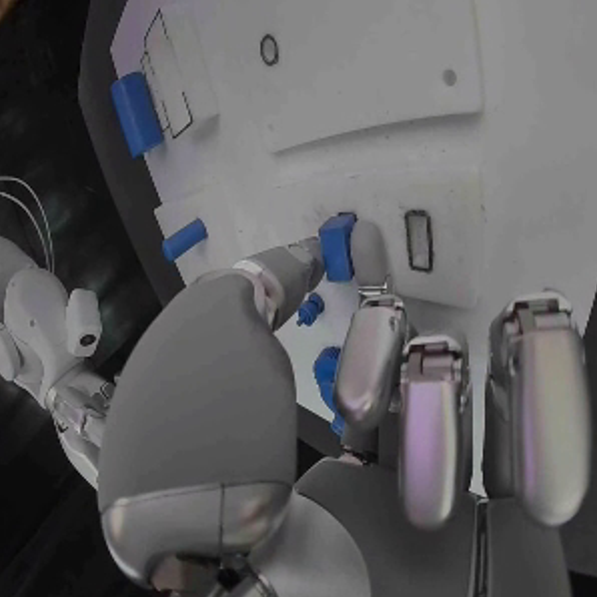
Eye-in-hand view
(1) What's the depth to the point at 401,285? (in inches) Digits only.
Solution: 5.0
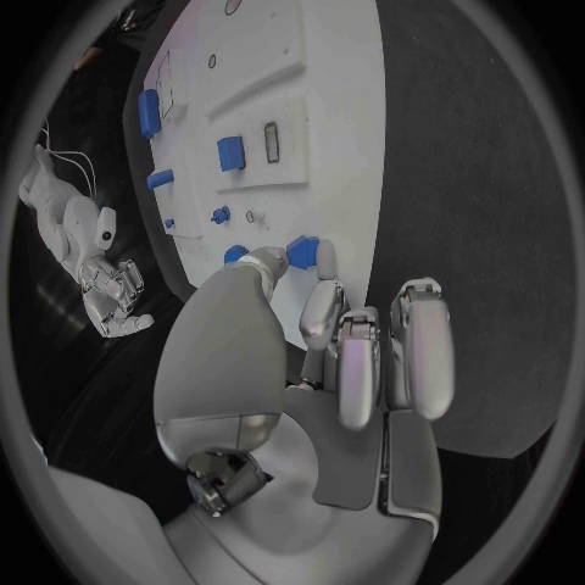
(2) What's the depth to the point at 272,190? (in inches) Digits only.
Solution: 5.2
